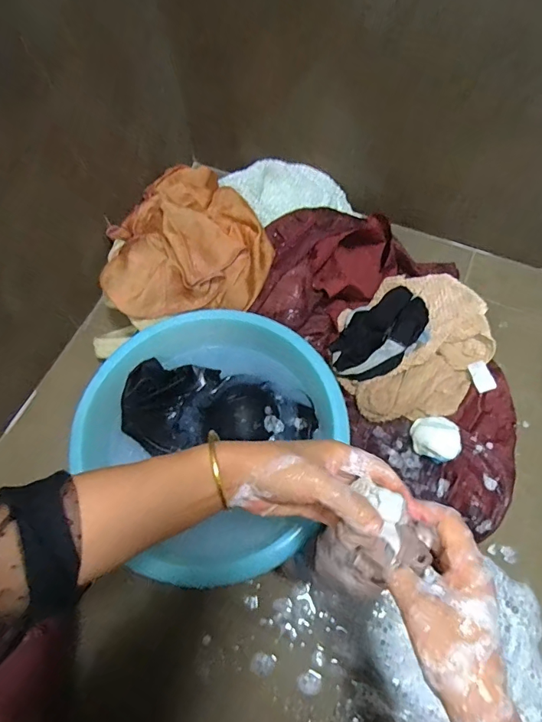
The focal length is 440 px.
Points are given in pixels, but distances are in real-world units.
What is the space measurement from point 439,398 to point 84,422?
0.492 metres

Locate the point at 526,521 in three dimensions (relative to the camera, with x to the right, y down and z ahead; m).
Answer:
(0.348, 0.218, 0.603)

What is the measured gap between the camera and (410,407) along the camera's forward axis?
2.132ft

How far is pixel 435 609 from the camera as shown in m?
0.296

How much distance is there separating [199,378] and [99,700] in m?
0.401

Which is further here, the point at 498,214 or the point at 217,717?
the point at 498,214

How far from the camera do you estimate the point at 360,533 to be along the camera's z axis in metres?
0.315

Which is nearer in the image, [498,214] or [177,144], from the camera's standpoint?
[498,214]

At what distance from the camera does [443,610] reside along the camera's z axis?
0.294m

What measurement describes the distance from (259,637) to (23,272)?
1.996 feet

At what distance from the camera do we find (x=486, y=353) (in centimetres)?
67.3

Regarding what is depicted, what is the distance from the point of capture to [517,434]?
654 mm

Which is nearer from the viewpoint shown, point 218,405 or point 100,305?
point 218,405

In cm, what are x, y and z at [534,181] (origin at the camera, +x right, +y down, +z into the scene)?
(38.7, -26.3, 64.9)

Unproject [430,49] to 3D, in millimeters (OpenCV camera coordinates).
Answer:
(204, -399, 567)

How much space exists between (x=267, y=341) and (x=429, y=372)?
24.5cm

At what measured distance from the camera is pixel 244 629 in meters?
0.561

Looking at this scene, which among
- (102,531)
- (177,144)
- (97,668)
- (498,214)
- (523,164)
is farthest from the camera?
(177,144)

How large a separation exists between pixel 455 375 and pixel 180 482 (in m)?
0.503

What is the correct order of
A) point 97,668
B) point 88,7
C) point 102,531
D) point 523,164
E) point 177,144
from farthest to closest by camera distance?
1. point 177,144
2. point 523,164
3. point 88,7
4. point 97,668
5. point 102,531

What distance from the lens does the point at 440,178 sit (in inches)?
27.71

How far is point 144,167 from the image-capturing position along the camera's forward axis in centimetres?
80.6

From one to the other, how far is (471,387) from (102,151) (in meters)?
0.692
